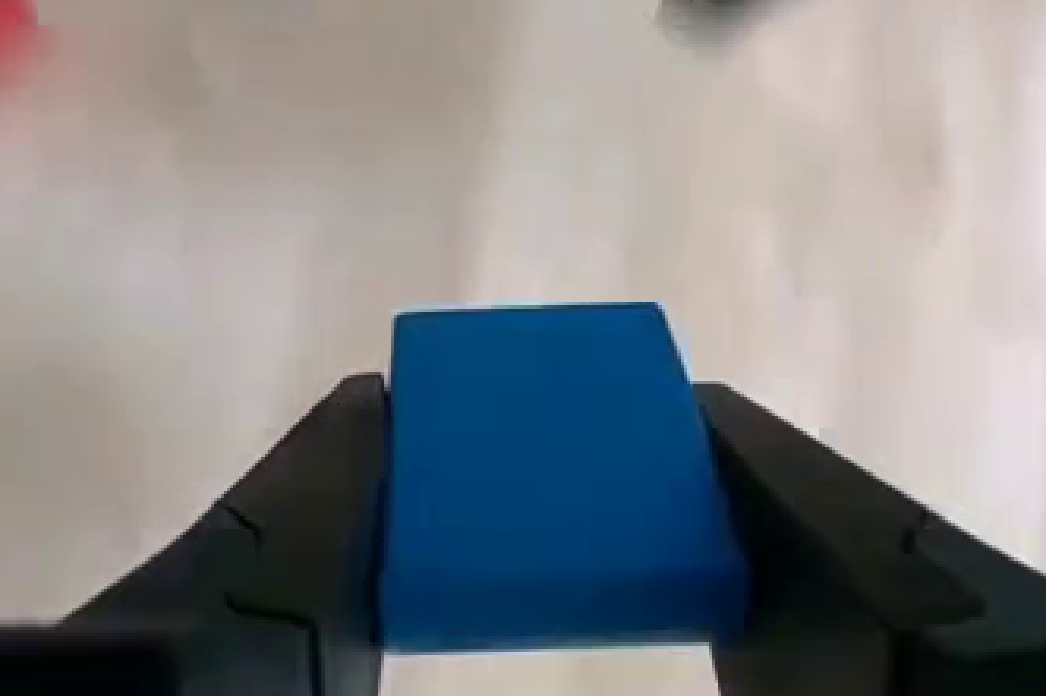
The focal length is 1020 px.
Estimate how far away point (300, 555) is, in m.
0.067
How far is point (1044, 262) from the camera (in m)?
0.395
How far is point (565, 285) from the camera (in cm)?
28.7
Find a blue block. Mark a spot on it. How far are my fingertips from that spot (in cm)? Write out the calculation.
Where the fingertips would meet: pixel (552, 417), depth ≈ 10.9 cm
Blue block: pixel (556, 508), depth ≈ 8.2 cm
Forward = object depth - fingertip depth = 8.2 - 10.9 = -2.7 cm
Right of the fingertips ≈ -0.2 cm
Down from the fingertips ≈ 0.3 cm
Total distance = √(forward² + right² + down²) = √((-2.7)² + (-0.2)² + 0.3²) = 2.7 cm
